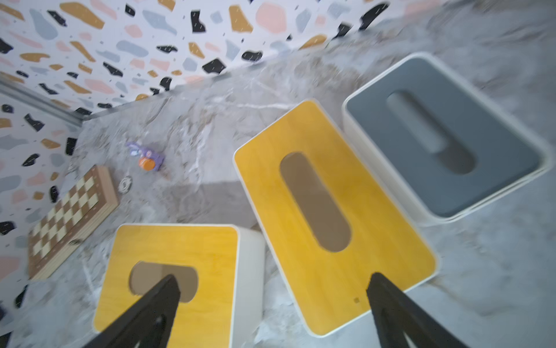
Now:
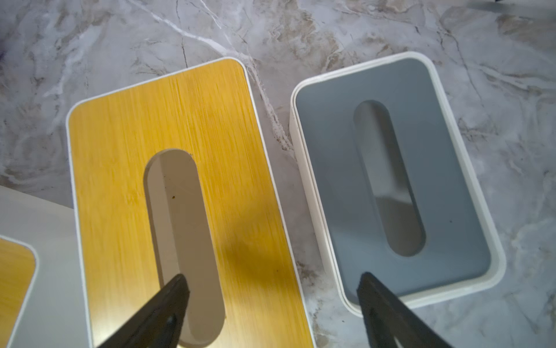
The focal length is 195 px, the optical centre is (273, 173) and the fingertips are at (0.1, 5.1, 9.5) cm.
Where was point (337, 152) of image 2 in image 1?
[386, 126]
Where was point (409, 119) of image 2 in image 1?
[430, 91]
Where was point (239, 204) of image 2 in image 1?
[335, 166]
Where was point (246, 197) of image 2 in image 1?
[339, 161]
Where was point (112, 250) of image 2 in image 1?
[275, 213]
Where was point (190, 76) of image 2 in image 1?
[287, 116]
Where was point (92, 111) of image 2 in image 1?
[244, 151]
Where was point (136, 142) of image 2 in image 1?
[270, 156]
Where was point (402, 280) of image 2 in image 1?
[470, 190]
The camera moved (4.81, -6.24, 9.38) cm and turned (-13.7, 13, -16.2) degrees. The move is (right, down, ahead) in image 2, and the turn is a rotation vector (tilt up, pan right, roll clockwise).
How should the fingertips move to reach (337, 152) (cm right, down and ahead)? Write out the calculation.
Same point in image 1: (386, 126)
Lens distortion: small, but non-square pixels can throw off triangulation
Depth: about 15.8 cm
Right of the camera = (x - centre x) * depth / focal length = (337 - 273) * 15.8 / 195 = 5.2 cm
Down from the camera = (y - centre y) * depth / focal length = (152 - 173) * 15.8 / 195 = -1.7 cm
Offset = (right, down, depth) - fingertips = (5.2, -1.7, 15.8) - (0.1, 5.1, 9.5) = (5.1, -6.8, 6.3) cm
If I closed now, would that point be between the fingertips? no
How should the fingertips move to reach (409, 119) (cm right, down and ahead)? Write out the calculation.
Same point in image 1: (430, 91)
Lens distortion: small, but non-square pixels can throw off triangulation
Depth: about 15.7 cm
Right of the camera: about 11.0 cm
Down from the camera: about -4.1 cm
Offset = (right, down, depth) - fingertips = (11.0, -4.1, 15.7) - (0.1, 5.1, 9.5) = (10.9, -9.2, 6.2) cm
If I closed now, would that point be between the fingertips? no
